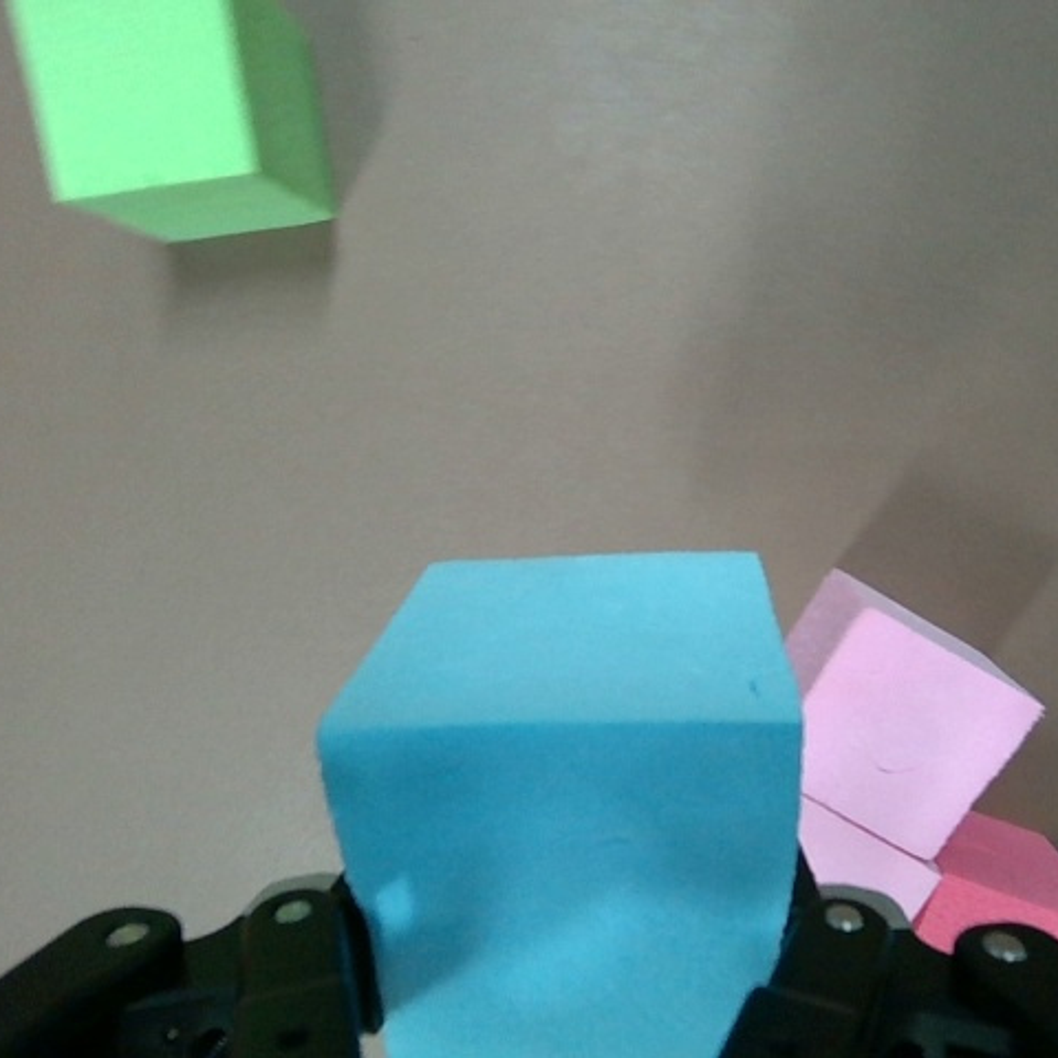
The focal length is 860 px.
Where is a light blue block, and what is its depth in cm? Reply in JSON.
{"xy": [563, 739], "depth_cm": 10.6}
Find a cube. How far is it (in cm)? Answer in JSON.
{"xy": [177, 109], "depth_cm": 23.4}
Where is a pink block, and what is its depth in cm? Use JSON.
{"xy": [1003, 876], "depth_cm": 27.6}
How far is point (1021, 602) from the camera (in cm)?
30.4
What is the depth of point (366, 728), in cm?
10.6
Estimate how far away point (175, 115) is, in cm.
23.4
